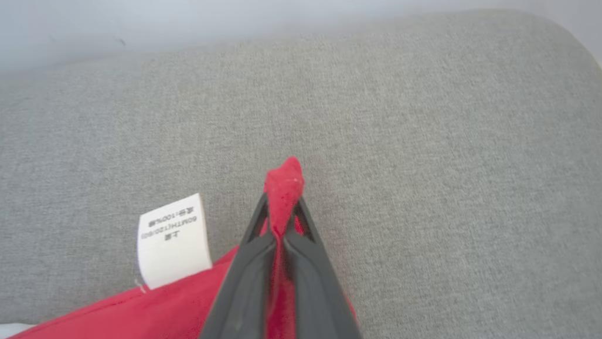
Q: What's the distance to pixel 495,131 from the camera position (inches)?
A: roughly 8.3 in
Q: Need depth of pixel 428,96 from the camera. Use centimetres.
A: roughly 22.7 cm
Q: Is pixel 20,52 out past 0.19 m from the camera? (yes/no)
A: yes
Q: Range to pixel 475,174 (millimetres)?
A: roughly 195 mm
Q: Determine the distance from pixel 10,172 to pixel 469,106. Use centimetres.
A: roughly 34.8 cm
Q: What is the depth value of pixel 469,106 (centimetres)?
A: roughly 22.2 cm
